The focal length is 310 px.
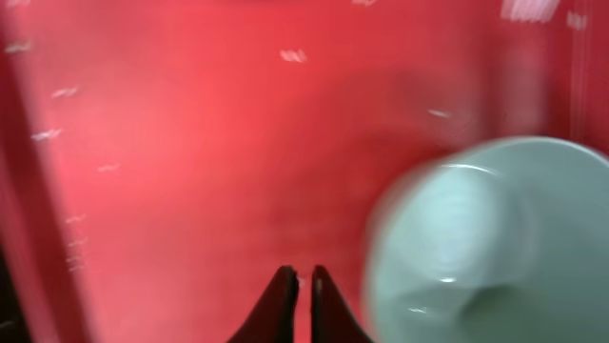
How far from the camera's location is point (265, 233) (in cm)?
16.4

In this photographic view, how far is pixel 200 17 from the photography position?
0.145 meters

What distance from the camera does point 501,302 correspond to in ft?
0.540

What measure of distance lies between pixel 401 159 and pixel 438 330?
0.309 feet

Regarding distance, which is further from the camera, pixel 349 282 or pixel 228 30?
pixel 349 282

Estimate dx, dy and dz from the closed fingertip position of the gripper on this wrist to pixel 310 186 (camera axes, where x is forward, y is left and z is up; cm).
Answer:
(6.6, -0.4, 2.6)

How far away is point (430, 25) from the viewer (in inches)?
5.97

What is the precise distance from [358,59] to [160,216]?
0.128 m

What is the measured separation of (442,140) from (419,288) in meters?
0.080

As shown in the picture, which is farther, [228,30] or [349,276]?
[349,276]

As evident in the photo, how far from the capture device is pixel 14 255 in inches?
5.99

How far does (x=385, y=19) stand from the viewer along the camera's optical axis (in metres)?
0.150

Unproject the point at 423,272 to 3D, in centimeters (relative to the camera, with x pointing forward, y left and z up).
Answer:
(16.5, -6.4, -5.4)

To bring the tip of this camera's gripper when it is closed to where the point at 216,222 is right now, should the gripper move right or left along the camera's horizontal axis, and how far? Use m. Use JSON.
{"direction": "left", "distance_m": 0.045}

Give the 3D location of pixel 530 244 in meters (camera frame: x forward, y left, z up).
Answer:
(0.161, -0.119, -0.038)

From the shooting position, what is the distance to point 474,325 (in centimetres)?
16.4

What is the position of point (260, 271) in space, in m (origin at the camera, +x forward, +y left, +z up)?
(0.167, 0.024, -0.054)

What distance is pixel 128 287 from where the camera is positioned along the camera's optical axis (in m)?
0.164

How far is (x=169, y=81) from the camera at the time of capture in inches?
5.87

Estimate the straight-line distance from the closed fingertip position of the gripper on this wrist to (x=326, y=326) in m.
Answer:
0.037

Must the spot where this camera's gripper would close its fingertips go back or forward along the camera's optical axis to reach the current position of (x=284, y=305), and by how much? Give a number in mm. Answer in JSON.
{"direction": "back", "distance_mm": 26}

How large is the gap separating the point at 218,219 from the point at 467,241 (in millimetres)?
132

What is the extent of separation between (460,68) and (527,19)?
0.134 feet

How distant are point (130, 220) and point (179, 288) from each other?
0.145 ft
